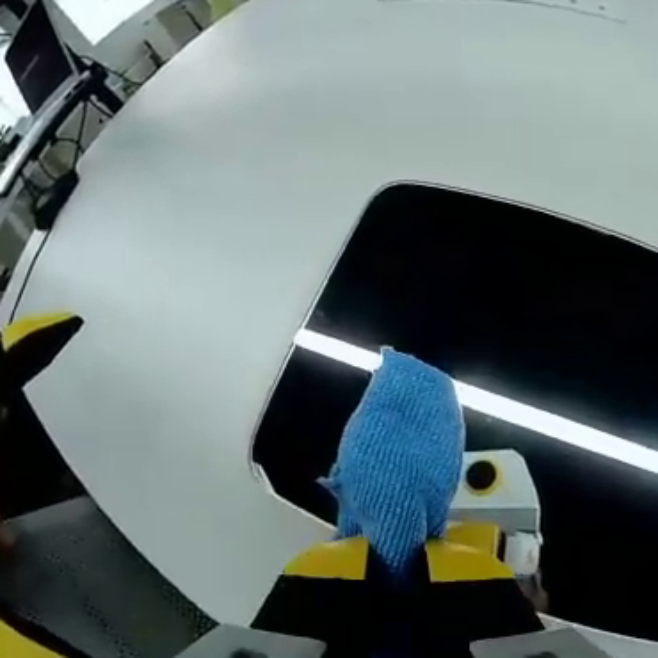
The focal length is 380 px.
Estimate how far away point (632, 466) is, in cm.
11.3
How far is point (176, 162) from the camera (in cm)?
26.2
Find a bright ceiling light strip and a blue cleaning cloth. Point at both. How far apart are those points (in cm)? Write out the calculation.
Bright ceiling light strip: at (488, 402), depth ≈ 13.5 cm
Blue cleaning cloth: at (393, 481), depth ≈ 10.5 cm
Gap across the image ≈ 4.2 cm
Depth gap = 13.5 - 10.5 = 3.0 cm
Total distance = √(gap across the image² + depth gap²) = √(4.2² + 3.0²) = 5.2 cm
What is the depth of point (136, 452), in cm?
18.1
